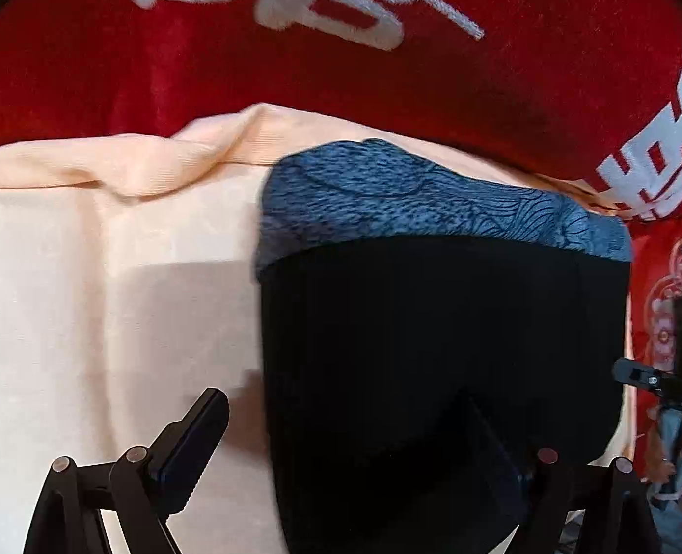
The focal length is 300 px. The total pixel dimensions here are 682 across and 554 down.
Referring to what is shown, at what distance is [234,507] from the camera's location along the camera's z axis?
4.91 inches

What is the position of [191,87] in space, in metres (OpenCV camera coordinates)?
(-0.075, -0.099, 0.119)

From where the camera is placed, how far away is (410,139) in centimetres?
18.4

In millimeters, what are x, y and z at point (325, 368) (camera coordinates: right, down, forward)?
(-5, 28, 91)

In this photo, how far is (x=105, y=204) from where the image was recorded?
0.139m

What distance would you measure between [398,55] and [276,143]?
80 mm

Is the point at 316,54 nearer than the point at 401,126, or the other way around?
the point at 316,54

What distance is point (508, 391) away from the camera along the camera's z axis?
94 mm

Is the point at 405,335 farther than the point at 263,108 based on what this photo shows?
No

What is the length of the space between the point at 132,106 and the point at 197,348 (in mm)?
139

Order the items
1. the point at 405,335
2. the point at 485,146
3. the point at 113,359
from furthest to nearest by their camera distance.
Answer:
1. the point at 485,146
2. the point at 113,359
3. the point at 405,335

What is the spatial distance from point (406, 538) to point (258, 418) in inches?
3.69

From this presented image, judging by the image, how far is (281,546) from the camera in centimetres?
12.3

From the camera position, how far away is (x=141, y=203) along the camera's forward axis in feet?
0.473

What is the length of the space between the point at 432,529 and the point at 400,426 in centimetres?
4.9

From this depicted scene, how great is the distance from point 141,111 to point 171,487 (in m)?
0.175

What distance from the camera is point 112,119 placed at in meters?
0.118

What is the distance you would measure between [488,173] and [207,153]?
197 mm

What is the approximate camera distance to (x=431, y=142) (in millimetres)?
189

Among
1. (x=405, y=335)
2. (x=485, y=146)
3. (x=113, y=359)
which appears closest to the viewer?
(x=405, y=335)

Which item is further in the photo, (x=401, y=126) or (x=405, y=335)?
(x=401, y=126)

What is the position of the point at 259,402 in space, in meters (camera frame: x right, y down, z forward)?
(-0.042, 0.063, 0.141)

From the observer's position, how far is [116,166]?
0.122 meters
